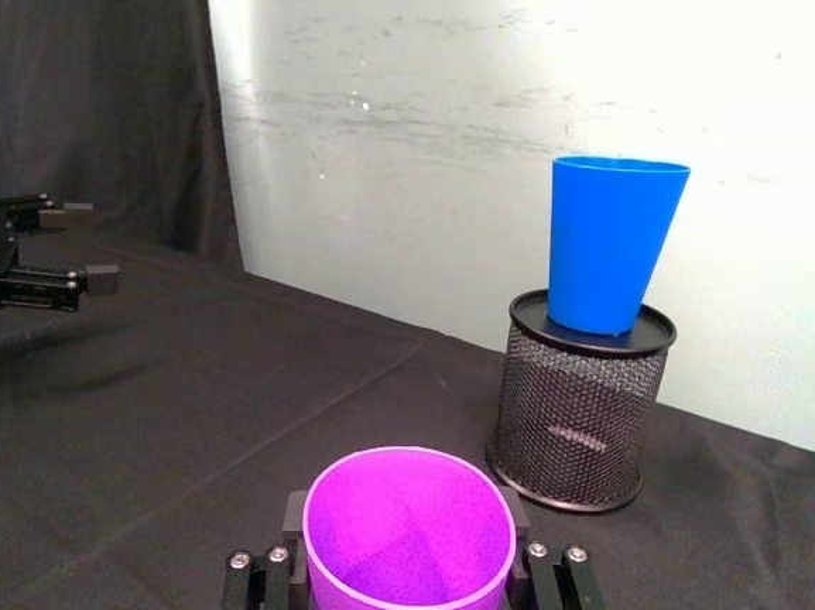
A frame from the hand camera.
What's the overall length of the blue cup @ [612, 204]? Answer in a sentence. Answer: It's 3.7 inches long.
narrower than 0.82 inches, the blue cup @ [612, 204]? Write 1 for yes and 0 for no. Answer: 0
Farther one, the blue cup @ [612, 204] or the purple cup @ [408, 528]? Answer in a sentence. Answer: The blue cup is farther.
